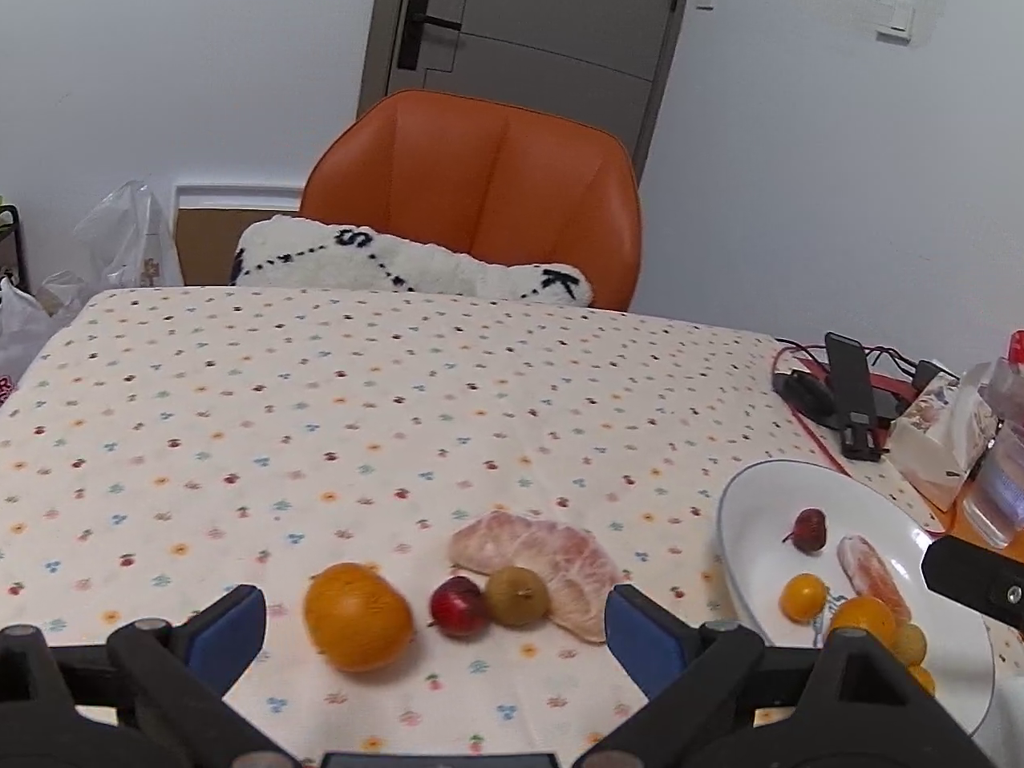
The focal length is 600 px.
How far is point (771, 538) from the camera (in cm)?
31.3
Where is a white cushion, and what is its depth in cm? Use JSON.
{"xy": [404, 265], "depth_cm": 74.3}
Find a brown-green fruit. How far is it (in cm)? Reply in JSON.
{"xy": [518, 596], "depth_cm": 24.2}
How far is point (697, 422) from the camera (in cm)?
42.3
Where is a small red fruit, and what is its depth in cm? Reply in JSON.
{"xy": [459, 607], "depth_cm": 23.4}
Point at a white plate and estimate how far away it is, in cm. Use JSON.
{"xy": [750, 508], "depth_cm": 30.5}
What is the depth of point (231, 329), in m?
0.420
